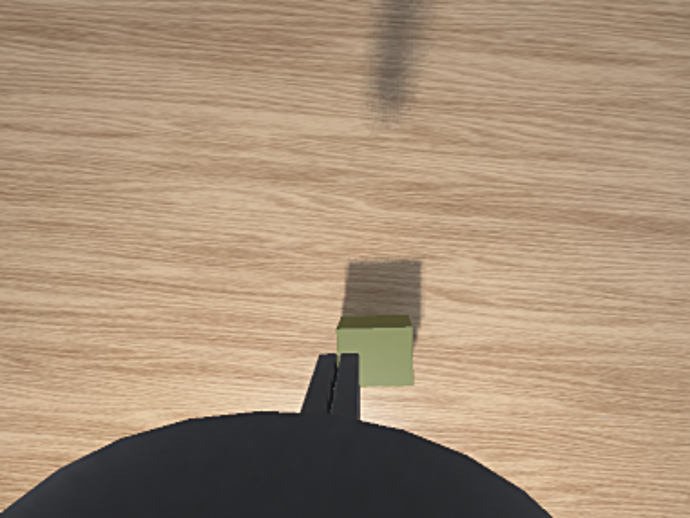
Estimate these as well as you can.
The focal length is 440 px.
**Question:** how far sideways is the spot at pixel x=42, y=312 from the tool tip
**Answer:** 20.5 centimeters left

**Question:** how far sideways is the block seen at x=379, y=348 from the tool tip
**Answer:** 1.9 centimeters right

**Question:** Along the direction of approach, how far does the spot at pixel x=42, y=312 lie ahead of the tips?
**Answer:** 12.6 centimeters

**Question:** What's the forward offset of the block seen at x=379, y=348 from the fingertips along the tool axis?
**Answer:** 8.0 centimeters

